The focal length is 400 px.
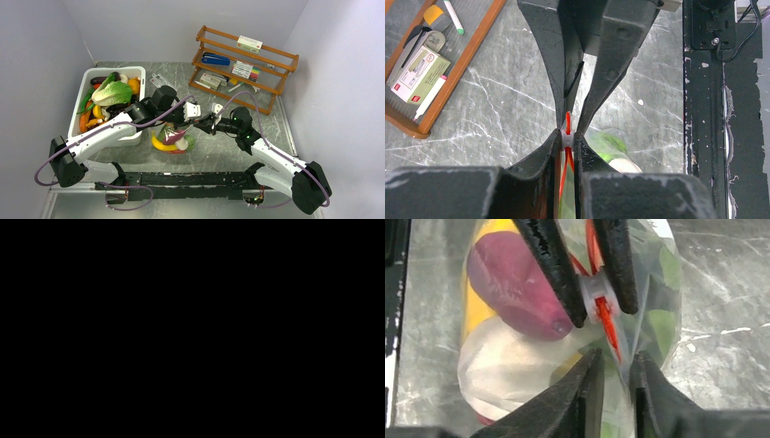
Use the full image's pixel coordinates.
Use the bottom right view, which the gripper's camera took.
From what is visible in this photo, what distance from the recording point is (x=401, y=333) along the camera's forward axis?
0.383m

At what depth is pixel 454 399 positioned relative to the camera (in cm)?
34.7

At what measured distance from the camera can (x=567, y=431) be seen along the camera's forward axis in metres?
0.082

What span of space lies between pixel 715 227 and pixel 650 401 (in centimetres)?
39.6

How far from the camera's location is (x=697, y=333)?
367 millimetres

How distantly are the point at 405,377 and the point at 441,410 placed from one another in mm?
45

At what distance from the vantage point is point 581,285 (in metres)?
0.112

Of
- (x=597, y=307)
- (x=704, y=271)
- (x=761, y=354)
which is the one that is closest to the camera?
(x=597, y=307)

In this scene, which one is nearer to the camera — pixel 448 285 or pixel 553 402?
pixel 553 402

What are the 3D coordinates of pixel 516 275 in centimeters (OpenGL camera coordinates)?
(-2.5, 2.2, -17.0)

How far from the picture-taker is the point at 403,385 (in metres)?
0.355

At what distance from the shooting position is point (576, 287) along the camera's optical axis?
10.9 centimetres

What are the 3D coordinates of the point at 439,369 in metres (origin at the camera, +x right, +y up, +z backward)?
(-0.116, -0.034, -0.362)

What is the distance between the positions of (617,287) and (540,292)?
6.0 cm

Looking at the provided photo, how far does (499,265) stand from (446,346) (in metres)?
0.219

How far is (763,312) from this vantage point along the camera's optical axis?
1.231 feet

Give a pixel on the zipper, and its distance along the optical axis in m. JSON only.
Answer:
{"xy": [606, 318], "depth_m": 0.117}
